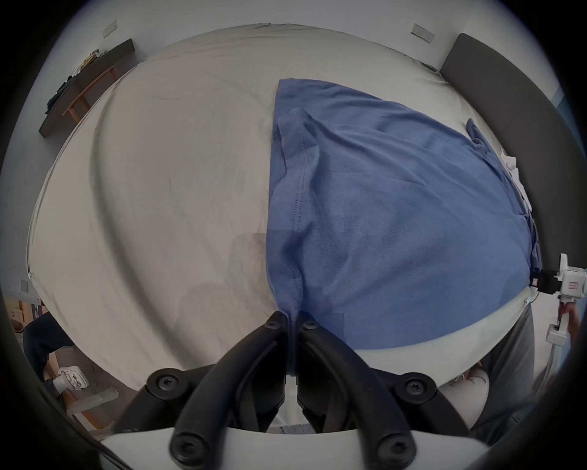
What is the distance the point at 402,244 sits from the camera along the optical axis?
14.4 cm

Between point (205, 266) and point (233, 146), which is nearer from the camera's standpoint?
point (205, 266)

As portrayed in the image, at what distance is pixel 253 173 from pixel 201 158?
0.060 metres

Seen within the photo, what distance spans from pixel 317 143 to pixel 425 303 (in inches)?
8.11

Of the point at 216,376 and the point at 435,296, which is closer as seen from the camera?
the point at 216,376

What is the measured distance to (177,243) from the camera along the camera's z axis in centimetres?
13.0

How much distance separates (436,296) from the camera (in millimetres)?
146

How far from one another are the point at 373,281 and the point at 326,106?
0.688 ft

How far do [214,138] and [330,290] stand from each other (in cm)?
19.0

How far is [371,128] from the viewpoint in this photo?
0.560 ft

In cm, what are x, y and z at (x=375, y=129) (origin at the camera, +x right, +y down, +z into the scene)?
(9.8, -12.8, 17.0)

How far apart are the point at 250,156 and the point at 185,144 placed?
0.084 metres

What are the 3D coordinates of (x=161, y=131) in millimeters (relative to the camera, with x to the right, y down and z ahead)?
(-175, -138, 160)

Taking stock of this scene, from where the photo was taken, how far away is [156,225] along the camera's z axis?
13.0 cm

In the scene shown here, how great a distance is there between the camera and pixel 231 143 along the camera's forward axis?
0.157m

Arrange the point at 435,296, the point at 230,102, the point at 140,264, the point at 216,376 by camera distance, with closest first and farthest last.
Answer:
1. the point at 216,376
2. the point at 140,264
3. the point at 435,296
4. the point at 230,102

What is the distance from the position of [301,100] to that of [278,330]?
24.3 centimetres

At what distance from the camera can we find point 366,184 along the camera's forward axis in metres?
0.156

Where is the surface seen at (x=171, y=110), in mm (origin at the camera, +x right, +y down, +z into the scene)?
(-184, -188, 174)

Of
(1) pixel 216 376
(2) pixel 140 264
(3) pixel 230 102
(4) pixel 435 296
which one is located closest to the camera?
(1) pixel 216 376

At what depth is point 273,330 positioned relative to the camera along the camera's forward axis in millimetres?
82

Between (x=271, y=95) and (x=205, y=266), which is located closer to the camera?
(x=205, y=266)

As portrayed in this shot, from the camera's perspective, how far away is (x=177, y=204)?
0.136 metres
